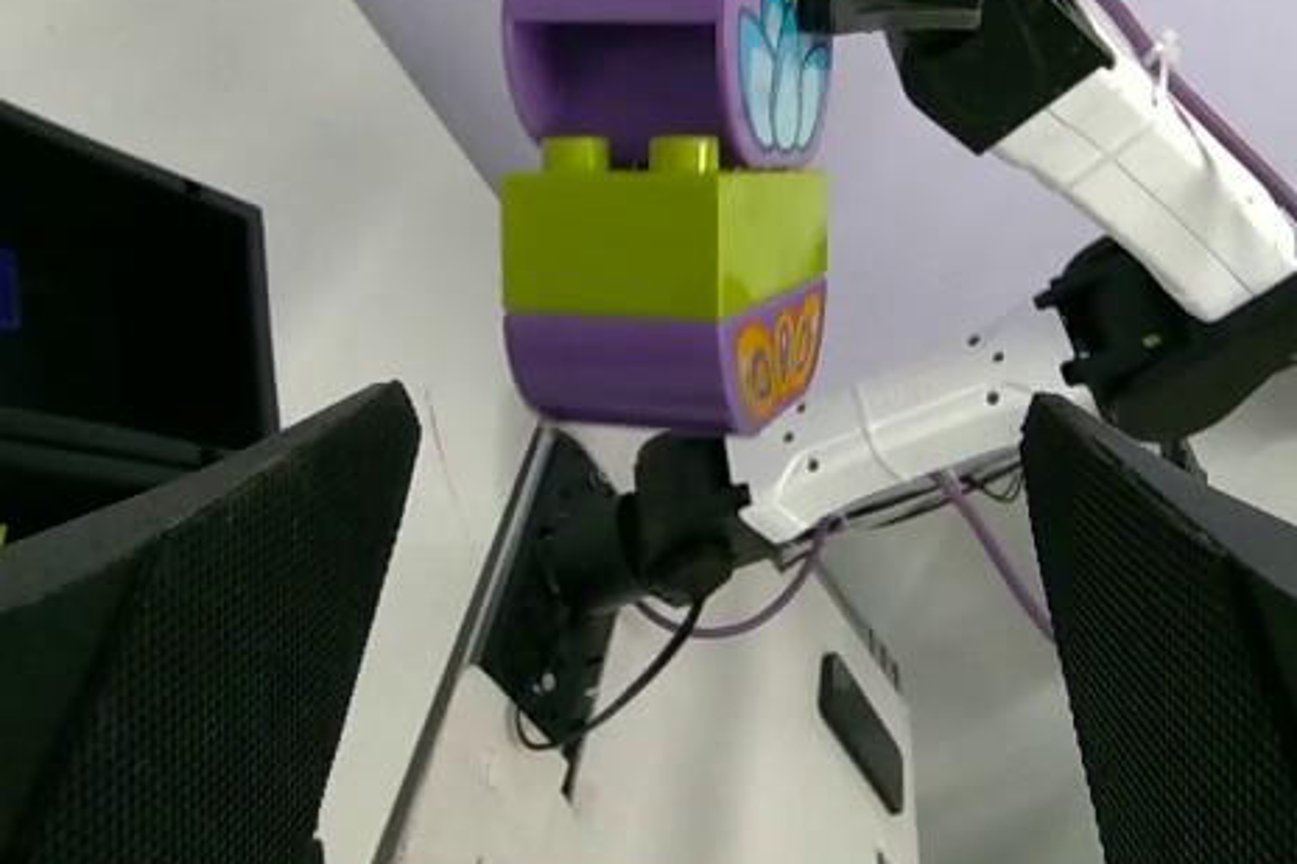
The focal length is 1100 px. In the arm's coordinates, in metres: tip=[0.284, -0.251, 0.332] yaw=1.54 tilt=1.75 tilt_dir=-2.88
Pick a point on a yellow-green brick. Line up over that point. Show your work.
Yellow-green brick: pixel (661, 239)
Where the gripper would land: (713, 408)
Gap right in the picture ≈ -0.024 m
Gap up in the picture ≈ 0.004 m
Picture right, in the arm's axes = (cos(yaw), sin(yaw)) = (cos(1.54), sin(1.54)) = (0.031, 1.000)
Picture up, in the arm's axes = (-sin(yaw), cos(yaw)) = (-1.000, 0.031)
Move = gap right × picture right + gap up × picture up = -0.024 × (0.031, 1.000) + 0.004 × (-1.000, 0.031) = (-0.005, -0.024) m
Target = tip + move = (0.284, -0.251) + (-0.005, -0.024) = (0.279, -0.275) m
Distance to move = √((-0.005)² + (-0.024)²) = 0.025 m
Lined up already (within 0.02 m)? 0.025 ≥ 0.02, so no
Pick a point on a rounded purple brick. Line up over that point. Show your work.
Rounded purple brick: pixel (661, 20)
Where the gripper would land: (713, 408)
Gap right in the picture ≈ -0.046 m
Gap up in the picture ≈ 0.016 m
Picture right, in the arm's axes = (cos(yaw), sin(yaw)) = (cos(1.54), sin(1.54)) = (0.031, 1.000)
Picture up, in the arm's axes = (-sin(yaw), cos(yaw)) = (-1.000, 0.031)
Move = gap right × picture right + gap up × picture up = -0.046 × (0.031, 1.000) + 0.016 × (-1.000, 0.031) = (-0.017, -0.046) m
Target = tip + move = (0.284, -0.251) + (-0.017, -0.046) = (0.267, -0.297) m
Distance to move = √((-0.017)² + (-0.046)²) = 0.049 m
Lined up already (within 0.02 m)? 0.049 ≥ 0.02, so no
